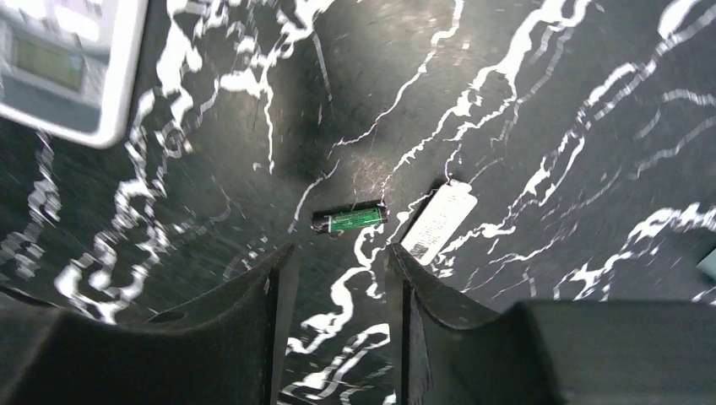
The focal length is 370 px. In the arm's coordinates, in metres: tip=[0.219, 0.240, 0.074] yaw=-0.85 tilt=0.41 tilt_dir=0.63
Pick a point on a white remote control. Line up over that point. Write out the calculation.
White remote control: pixel (70, 40)
Going straight down, the gripper lands at: (338, 188)
Gap right in the picture ≈ -0.106 m
Gap up in the picture ≈ 0.077 m
Picture right, in the arm's axes = (cos(yaw), sin(yaw)) = (cos(-0.85), sin(-0.85)) = (0.660, -0.751)
Picture up, in the arm's axes = (-sin(yaw), cos(yaw)) = (0.751, 0.660)
Move = gap right × picture right + gap up × picture up = -0.106 × (0.660, -0.751) + 0.077 × (0.751, 0.660) = (-0.012, 0.130) m
New position = tip + move = (0.219, 0.240) + (-0.012, 0.130) = (0.207, 0.370) m
Distance to move = √((-0.012)² + 0.130²) = 0.131 m
Already lined up (within 0.02 m)? 0.131 ≥ 0.02, so no
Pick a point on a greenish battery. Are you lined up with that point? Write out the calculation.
Greenish battery: pixel (341, 221)
Going straight down, the gripper lands at: (338, 188)
Gap right in the picture ≈ 0.002 m
Gap up in the picture ≈ -0.019 m
Picture right, in the arm's axes = (cos(yaw), sin(yaw)) = (cos(-0.85), sin(-0.85)) = (0.660, -0.751)
Picture up, in the arm's axes = (-sin(yaw), cos(yaw)) = (0.751, 0.660)
Move = gap right × picture right + gap up × picture up = 0.002 × (0.660, -0.751) + (-0.019) × (0.751, 0.660) = (-0.013, -0.014) m
New position = tip + move = (0.219, 0.240) + (-0.013, -0.014) = (0.206, 0.226) m
Distance to move = √((-0.013)² + (-0.014)²) = 0.019 m
Lined up (within 0.02 m)? 0.019 < 0.02, so yes
